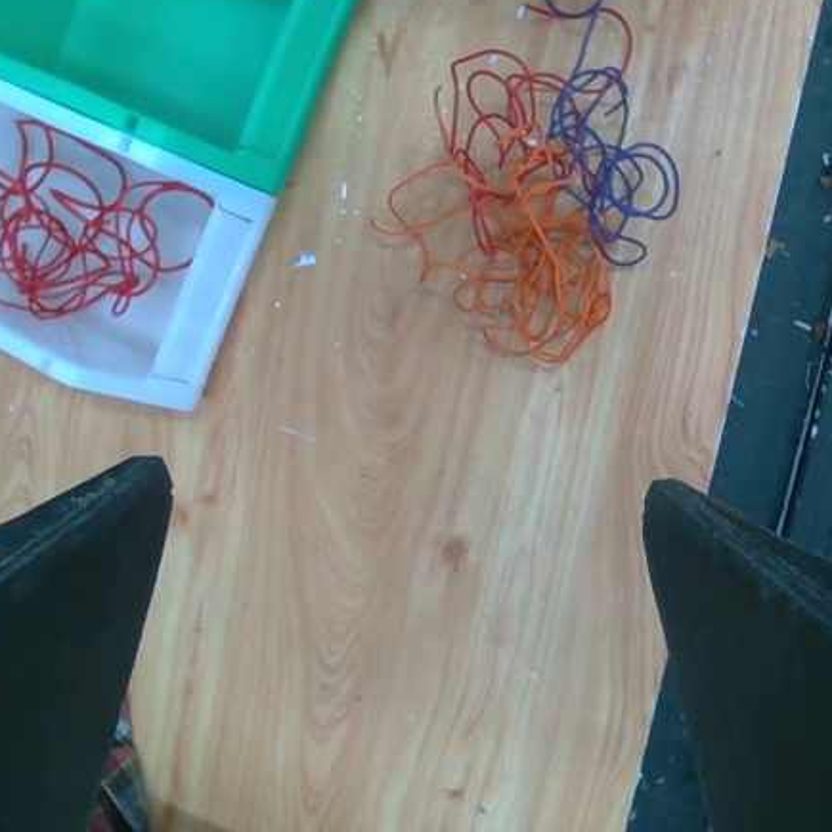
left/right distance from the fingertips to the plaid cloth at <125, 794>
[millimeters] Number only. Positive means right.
-160

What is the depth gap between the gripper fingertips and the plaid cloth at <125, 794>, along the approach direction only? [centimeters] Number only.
3.5

